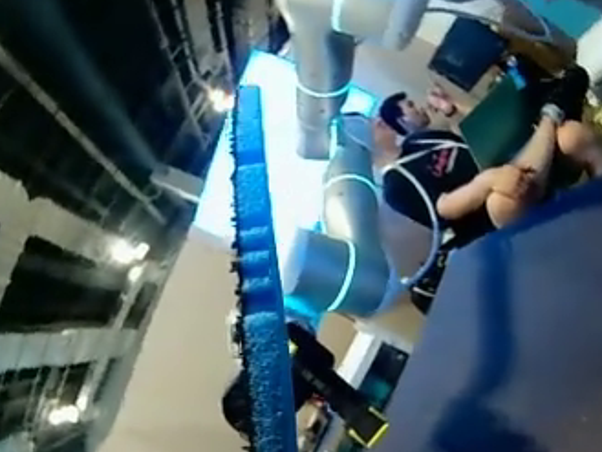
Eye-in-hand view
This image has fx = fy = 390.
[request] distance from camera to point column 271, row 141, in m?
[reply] 1.920 m
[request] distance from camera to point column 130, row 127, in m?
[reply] 5.010 m
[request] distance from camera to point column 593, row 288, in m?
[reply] 0.413 m
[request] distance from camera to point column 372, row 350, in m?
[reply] 1.734 m
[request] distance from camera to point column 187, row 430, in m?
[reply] 2.258 m
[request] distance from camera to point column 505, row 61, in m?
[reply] 2.162 m
